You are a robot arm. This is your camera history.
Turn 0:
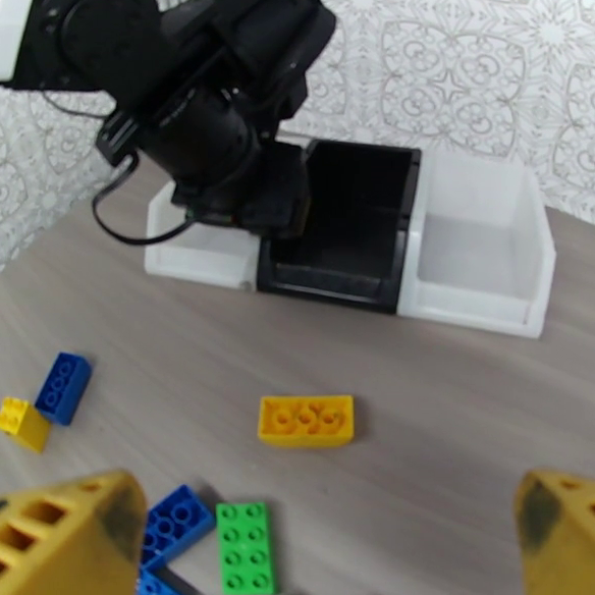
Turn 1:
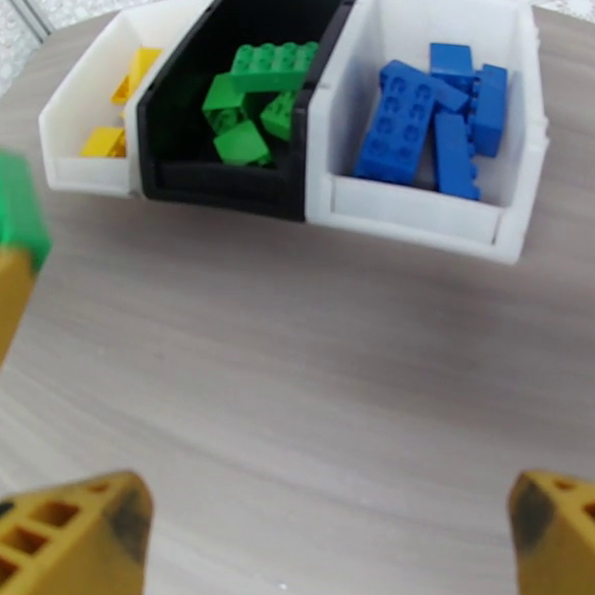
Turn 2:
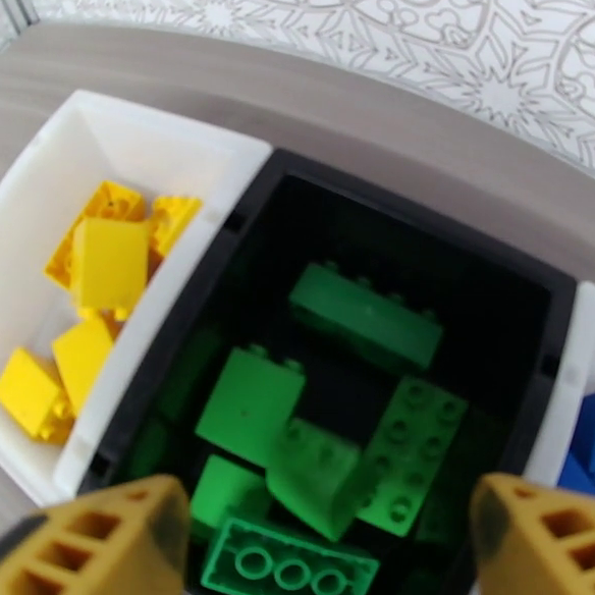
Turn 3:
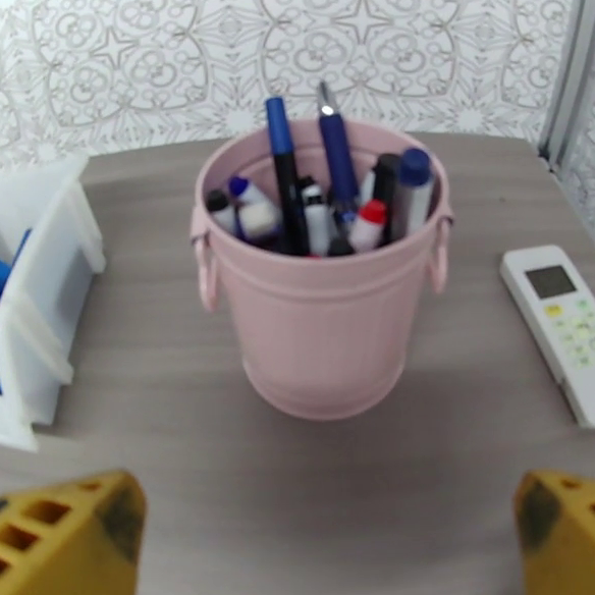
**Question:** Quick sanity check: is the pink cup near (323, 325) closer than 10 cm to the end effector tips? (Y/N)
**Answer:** Y

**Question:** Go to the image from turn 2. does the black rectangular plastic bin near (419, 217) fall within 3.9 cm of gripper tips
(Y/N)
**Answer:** N

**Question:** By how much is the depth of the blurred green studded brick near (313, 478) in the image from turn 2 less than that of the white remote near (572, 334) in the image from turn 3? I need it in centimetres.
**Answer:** 7.4 cm

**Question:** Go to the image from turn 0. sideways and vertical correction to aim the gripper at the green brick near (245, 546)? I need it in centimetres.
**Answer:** 5.7 cm to the left; 15.8 cm down

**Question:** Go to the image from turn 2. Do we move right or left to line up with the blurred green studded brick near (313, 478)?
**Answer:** Left

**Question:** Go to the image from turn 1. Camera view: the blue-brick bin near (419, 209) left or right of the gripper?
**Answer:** Right

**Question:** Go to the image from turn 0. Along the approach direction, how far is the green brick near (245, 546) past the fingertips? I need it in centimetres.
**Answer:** Approx. 6.9 cm

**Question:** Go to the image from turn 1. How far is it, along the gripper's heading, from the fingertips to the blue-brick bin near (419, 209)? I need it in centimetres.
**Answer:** Approx. 15.5 cm

